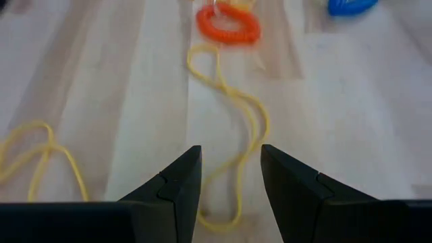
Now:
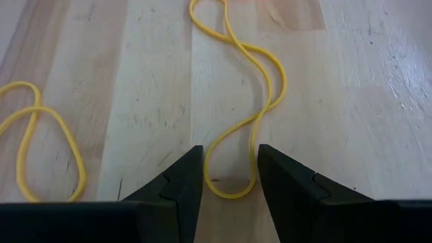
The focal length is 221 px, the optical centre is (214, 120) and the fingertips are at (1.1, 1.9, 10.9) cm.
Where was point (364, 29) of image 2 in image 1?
[337, 81]
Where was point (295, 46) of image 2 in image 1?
[278, 92]
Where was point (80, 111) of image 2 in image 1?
[88, 149]
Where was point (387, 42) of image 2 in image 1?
[357, 94]
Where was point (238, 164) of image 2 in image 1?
[226, 200]
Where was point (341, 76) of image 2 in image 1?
[319, 120]
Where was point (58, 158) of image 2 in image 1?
[66, 192]
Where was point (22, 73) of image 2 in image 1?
[38, 114]
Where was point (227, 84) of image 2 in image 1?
[218, 126]
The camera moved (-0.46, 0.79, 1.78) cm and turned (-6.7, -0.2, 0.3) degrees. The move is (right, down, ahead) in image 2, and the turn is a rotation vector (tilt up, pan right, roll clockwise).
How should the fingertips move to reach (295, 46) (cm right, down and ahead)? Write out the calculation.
In image 1: (278, 92)
Lens distortion: small
With the camera's turn undone = (278, 92) rotated by (6.7, 0.2, -0.3) degrees = (280, 65)
Parallax in y = 65 - 46 = 19 px
Pixels from centre = 65 - 120 = -55 px
Depth = (focal length * move down - pixels from centre * move ahead) / parallax = (221 * 0.79 - (-55) * 1.78) / 19 = (174.59 - (-97.9)) / 19 = 272.49 / 19 = 14.3 cm
Right of the camera = (x - centre x) * depth / focal length = (295 - 214) * 14.3 / 221 = 5.2 cm
Down from the camera = (y - centre y) * depth / focal length = (46 - 120) * 14.3 / 221 = -4.8 cm
Offset = (right, down, depth) - fingertips = (5.2, -4.8, 14.3) - (1.1, 1.9, 10.9) = (4.1, -6.7, 3.4) cm
Between the fingers? no
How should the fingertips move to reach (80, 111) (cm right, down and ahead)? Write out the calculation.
In image 1: (88, 149)
Lens distortion: small
With the camera's turn undone = (88, 149) rotated by (6.7, 0.2, -0.3) degrees = (90, 124)
Parallax in y = 124 - 111 = 13 px
Pixels from centre = 124 - 120 = 4 px
Depth = (focal length * move down - pixels from centre * move ahead) / parallax = (221 * 0.79 - 4 * 1.78) / 13 = (174.59 - 7.12) / 13 = 167.47 / 13 = 12.9 cm
Right of the camera = (x - centre x) * depth / focal length = (80 - 214) * 12.9 / 221 = -7.8 cm
Down from the camera = (y - centre y) * depth / focal length = (111 - 120) * 12.9 / 221 = -0.5 cm
Offset = (right, down, depth) - fingertips = (-7.8, -0.5, 12.9) - (1.1, 1.9, 10.9) = (-8.9, -2.4, 2.0) cm
Between the fingers? no
